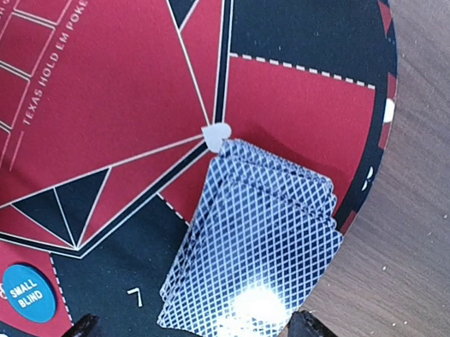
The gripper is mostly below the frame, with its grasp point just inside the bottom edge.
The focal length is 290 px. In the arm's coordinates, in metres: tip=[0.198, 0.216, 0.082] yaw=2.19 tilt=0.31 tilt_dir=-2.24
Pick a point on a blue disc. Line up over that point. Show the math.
Blue disc: at (30, 292)
Where the gripper would land: (203, 282)
Offset right in the image ≈ -0.127 m
Offset up in the image ≈ -0.038 m
Image right, in the arm's axes = (cos(yaw), sin(yaw)) = (cos(2.19), sin(2.19)) = (-0.580, 0.814)
Image up, in the arm's axes = (-sin(yaw), cos(yaw)) = (-0.814, -0.580)
Move = offset right × image right + offset up × image up = -0.127 × (-0.580, 0.814) + (-0.038) × (-0.814, -0.580) = (0.105, -0.081) m
Target = tip + move = (0.198, 0.216) + (0.105, -0.081) = (0.303, 0.135) m
Distance to move = √(0.105² + (-0.081)²) = 0.133 m
Lined up before the move (within 0.02 m)? 0.133 ≥ 0.02, so no
